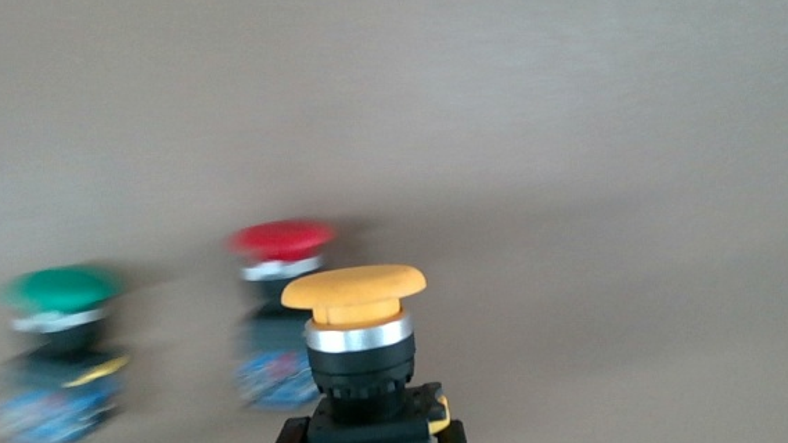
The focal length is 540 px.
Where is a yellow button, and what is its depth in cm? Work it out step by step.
Position in the image: (360, 296)
Opposite edges: (287, 306), (421, 289)
Apparent span = sqrt((421 - 287)**2 + (306 - 289)**2) = 135 px
Physical span ~ 3.7 cm
Depth = focal length * physical span / apparent span = 540 * 3.7 / 135 = 14.8 cm
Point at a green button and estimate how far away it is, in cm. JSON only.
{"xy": [71, 290], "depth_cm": 24.2}
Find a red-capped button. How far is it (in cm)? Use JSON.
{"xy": [292, 238], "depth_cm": 23.1}
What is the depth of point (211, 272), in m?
0.253
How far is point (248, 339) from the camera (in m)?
0.232
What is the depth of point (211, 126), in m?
0.240
